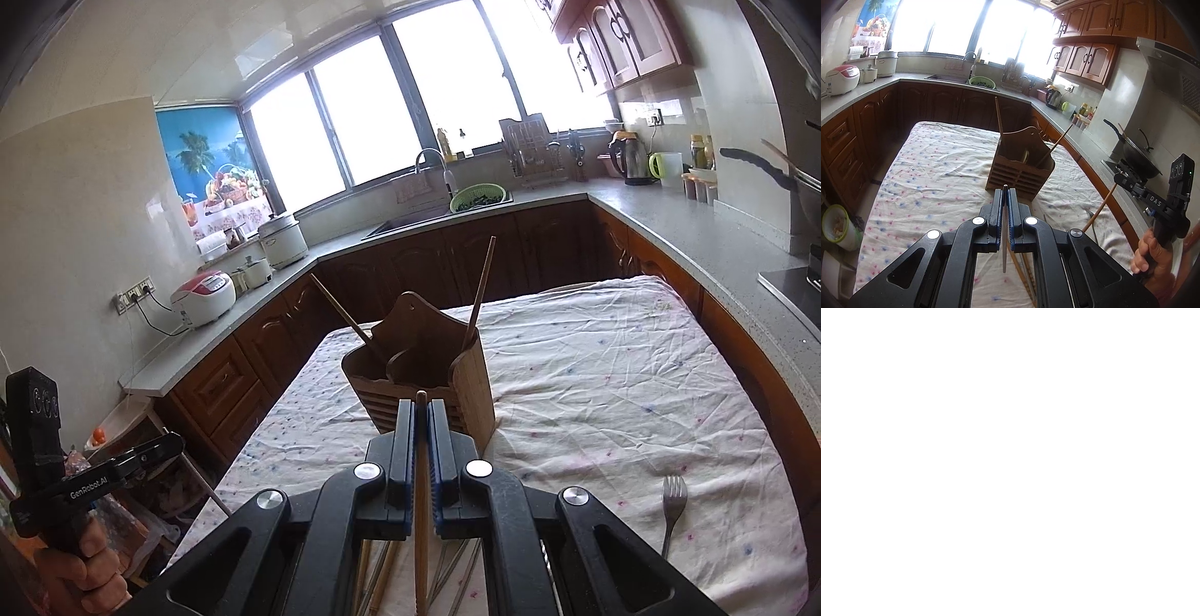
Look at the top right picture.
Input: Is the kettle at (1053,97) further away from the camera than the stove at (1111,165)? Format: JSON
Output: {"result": true}
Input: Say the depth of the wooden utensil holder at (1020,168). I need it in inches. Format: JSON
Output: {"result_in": 13.6}
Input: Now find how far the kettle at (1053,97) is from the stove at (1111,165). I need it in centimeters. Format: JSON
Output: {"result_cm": 111.7}
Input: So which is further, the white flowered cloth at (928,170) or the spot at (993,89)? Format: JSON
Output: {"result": "spot at (993,89)"}
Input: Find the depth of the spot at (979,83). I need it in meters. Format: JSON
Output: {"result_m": 1.492}
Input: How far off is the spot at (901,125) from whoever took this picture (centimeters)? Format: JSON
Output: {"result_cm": 132.8}
